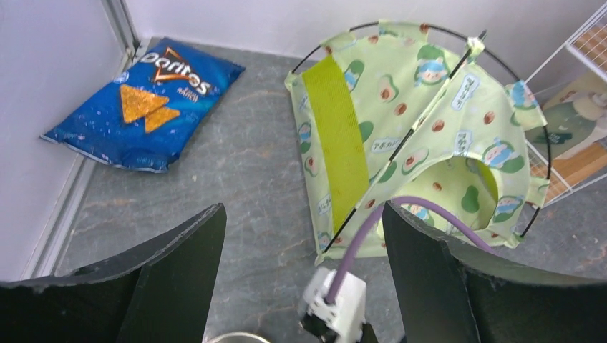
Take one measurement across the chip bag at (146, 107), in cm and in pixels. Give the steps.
Physical size ~ 16.8 cm
Edge pixels: (120, 75), (181, 151)
Size in the image = sqrt((181 - 120)**2 + (151 - 75)**2) = 97 px
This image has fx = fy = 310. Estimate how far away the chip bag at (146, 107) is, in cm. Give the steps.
Depth = focal length * physical size / size in the image = 310 * 16.8 / 97 = 53.7 cm
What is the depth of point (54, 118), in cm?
46.6
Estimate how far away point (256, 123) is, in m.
0.591
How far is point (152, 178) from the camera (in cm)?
50.0
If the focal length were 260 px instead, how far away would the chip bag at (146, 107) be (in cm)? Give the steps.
Depth = focal length * physical size / size in the image = 260 * 16.8 / 97 = 45.0 cm
